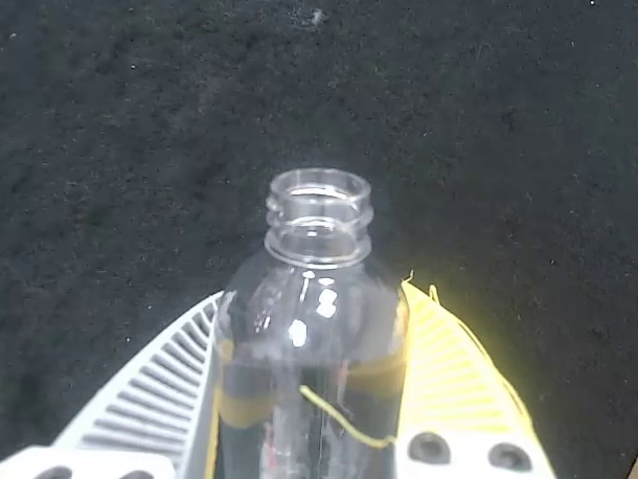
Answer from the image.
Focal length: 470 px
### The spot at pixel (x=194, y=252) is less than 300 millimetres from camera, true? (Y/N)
Y

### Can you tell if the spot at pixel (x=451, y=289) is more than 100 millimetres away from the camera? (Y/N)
Y

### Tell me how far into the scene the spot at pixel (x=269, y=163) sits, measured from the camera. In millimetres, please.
197 millimetres

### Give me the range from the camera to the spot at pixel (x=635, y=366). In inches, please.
8.6 inches

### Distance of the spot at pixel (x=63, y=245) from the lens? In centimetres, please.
16.8 centimetres

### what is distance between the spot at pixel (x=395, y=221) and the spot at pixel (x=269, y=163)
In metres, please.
0.060 metres

